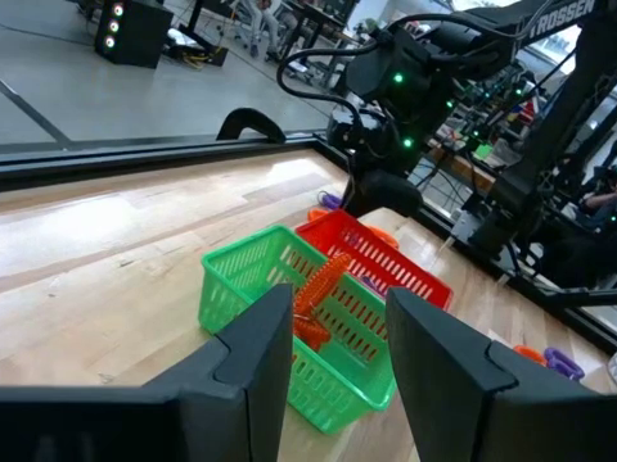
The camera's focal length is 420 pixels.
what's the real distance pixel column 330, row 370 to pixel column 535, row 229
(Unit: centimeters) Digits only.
57.5
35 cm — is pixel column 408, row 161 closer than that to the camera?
nope
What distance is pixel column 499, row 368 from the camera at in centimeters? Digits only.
6.4
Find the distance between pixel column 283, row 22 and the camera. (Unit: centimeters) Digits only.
383.4
